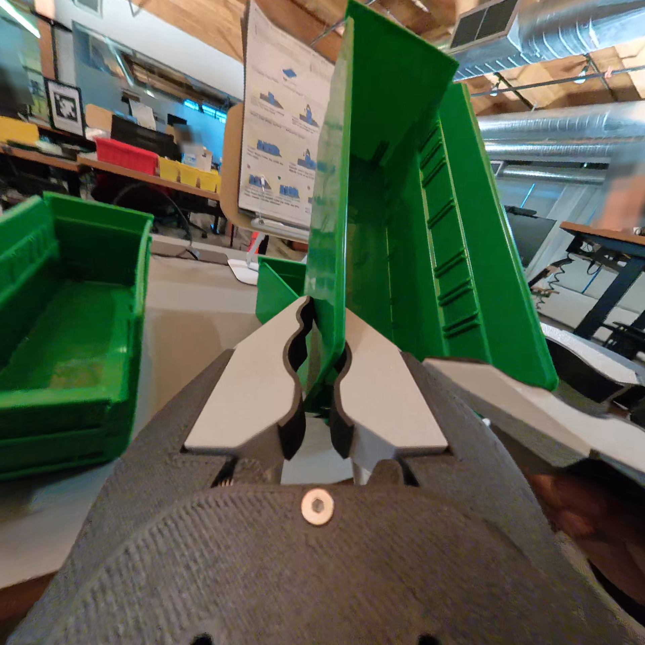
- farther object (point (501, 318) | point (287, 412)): Point (501, 318)
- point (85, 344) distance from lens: 0.270 m
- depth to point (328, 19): 4.247 m
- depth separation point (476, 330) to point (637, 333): 1.521 m
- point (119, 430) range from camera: 0.174 m
